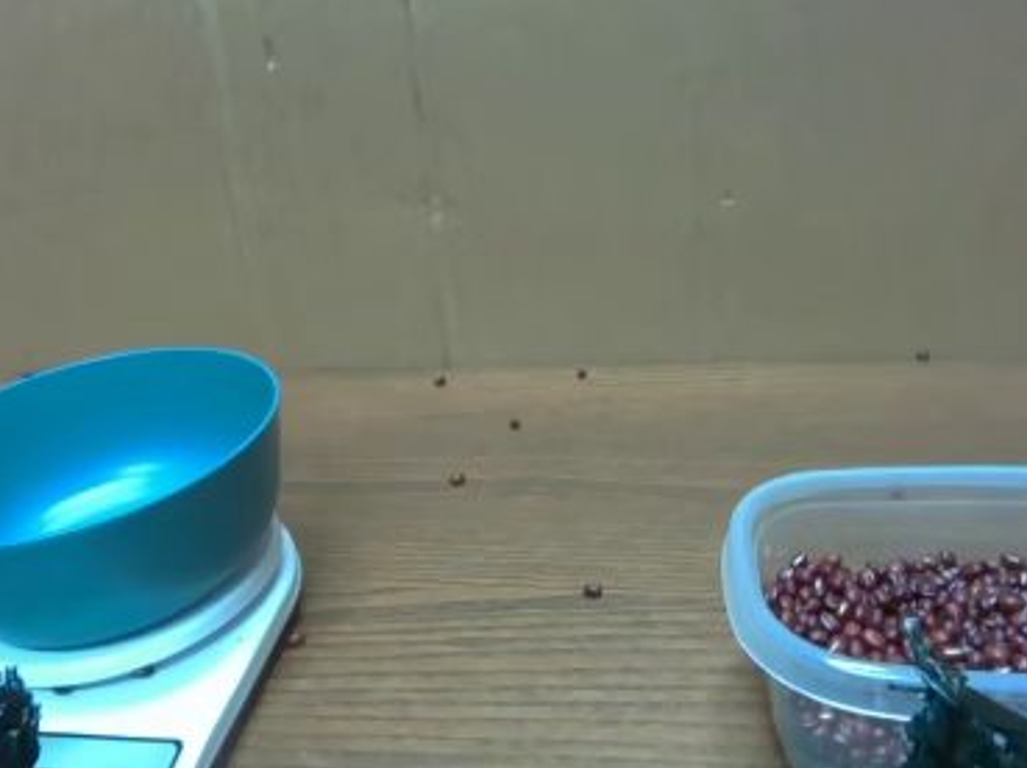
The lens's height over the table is 10 inches.
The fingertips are 7 inches off the table.
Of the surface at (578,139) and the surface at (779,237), the surface at (578,139) is higher.
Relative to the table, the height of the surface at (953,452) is 0 inches.
